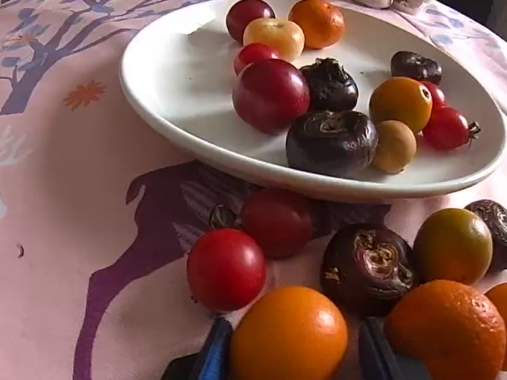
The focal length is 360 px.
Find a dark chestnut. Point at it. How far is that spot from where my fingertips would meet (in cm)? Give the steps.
Where the fingertips would meet: pixel (294, 333), depth ≈ 13.1 cm
Dark chestnut: pixel (324, 142), depth ≈ 15.6 cm
Ahead = object depth - fingertip depth = 15.6 - 13.1 = 2.5 cm
Right of the fingertips ≈ 1.3 cm
Down from the fingertips ≈ -7.7 cm
Distance = sqrt(ahead^2 + right^2 + down^2) = sqrt(2.5^2 + 1.3^2 + (-7.7)^2) = 8.2 cm
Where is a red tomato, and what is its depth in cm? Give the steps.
Pixel: (226, 269)
Edge pixels: (218, 229), (234, 310)
Size in pixels = sqrt((234 - 218)^2 + (310 - 229)^2) = 83 px
True size ≈ 2.9 cm
Depth = focal length * true size / size in pixels = 360 * 2.9 / 83 = 12.6 cm
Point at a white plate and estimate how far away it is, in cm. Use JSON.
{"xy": [177, 76], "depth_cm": 21.4}
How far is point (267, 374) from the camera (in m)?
0.099
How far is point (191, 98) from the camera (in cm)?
20.4
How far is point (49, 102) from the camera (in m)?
0.200
